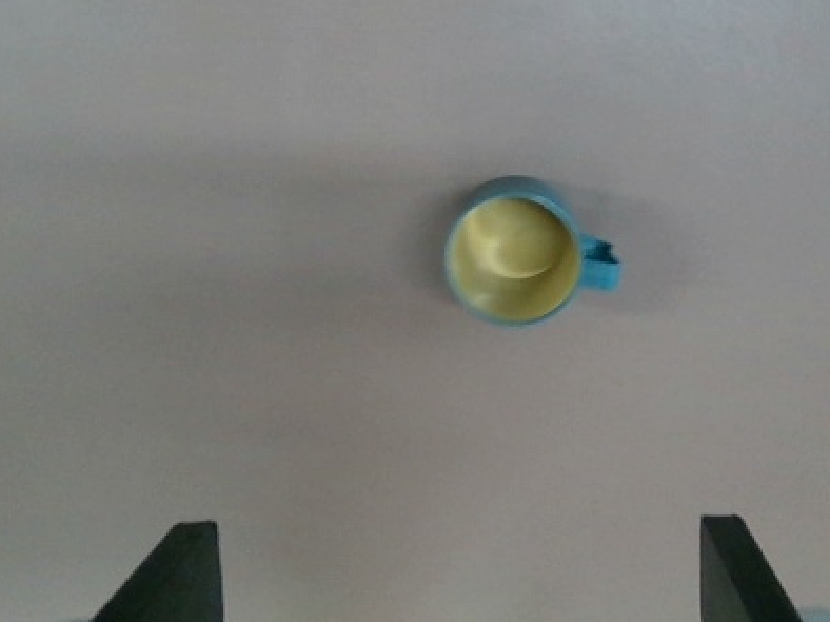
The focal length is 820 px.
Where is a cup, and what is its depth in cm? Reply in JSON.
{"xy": [521, 258], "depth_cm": 57.2}
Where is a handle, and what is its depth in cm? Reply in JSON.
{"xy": [601, 268], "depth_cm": 51.3}
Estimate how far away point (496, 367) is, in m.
0.597
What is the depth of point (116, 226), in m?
0.582
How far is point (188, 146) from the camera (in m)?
0.568
